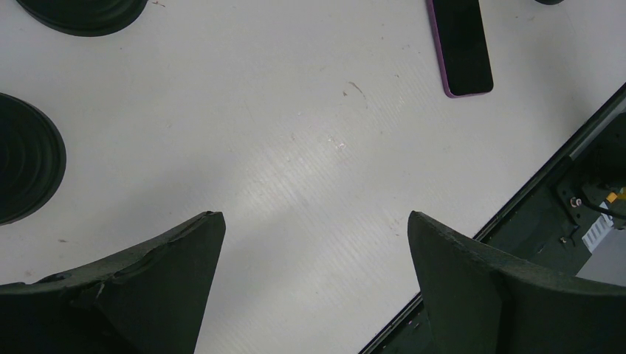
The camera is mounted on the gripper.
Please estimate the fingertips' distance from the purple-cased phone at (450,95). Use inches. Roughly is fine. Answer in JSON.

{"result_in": 13}

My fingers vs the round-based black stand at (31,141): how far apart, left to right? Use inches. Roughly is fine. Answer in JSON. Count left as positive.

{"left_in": 9}

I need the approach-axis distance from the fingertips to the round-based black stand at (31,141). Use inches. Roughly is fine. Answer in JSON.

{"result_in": 4}

